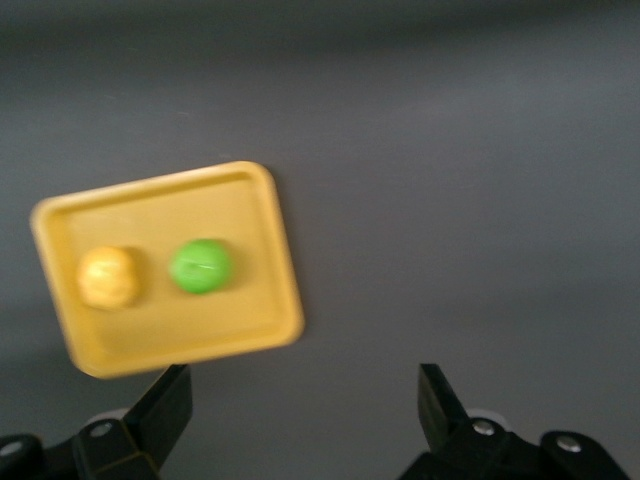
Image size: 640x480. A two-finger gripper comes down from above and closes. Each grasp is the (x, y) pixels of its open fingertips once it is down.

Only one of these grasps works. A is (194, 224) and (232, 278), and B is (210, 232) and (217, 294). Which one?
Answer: B

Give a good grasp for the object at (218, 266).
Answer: [[183, 238], [223, 291]]

